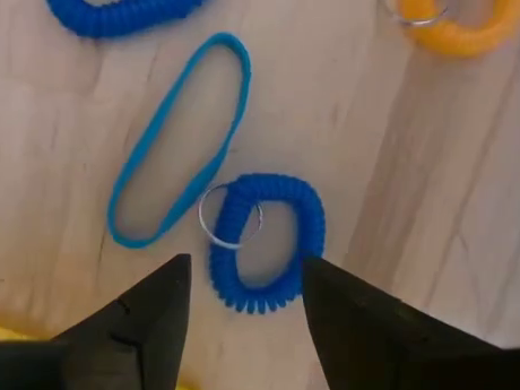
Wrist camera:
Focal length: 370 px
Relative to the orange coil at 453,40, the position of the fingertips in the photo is lower.
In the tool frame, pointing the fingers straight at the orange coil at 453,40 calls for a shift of 8 cm to the right and 7 cm up.
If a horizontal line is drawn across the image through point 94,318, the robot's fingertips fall above it.
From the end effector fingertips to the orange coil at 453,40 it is 12 cm.
